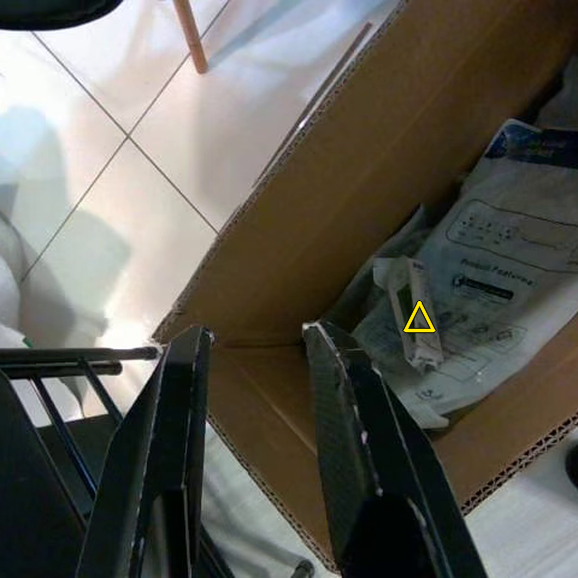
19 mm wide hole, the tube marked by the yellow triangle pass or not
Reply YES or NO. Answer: NO
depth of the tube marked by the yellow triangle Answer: 426 mm
